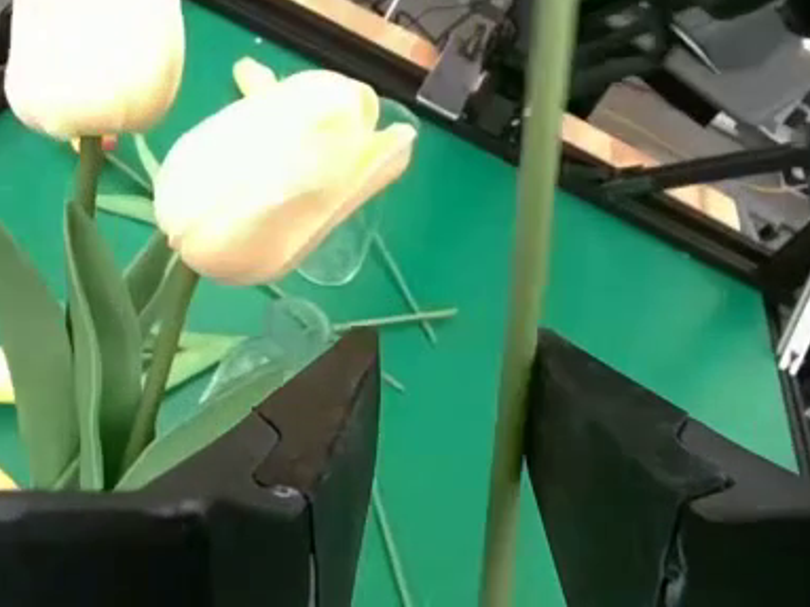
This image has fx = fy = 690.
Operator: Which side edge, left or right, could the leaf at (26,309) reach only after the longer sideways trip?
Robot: Right
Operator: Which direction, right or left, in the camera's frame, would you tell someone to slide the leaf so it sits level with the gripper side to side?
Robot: Right
